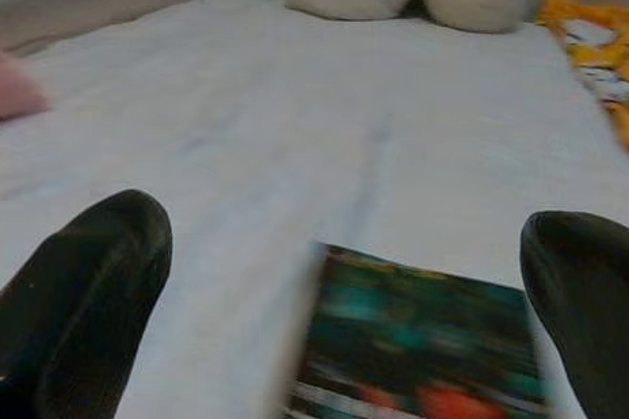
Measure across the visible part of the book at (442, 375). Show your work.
True span ≈ 12.8 cm
Edge pixels: (297, 375), (538, 375)
Span in the image = 538 − 297 = 241 px
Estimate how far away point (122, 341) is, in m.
0.08
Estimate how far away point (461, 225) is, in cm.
42.9
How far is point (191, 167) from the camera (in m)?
0.49
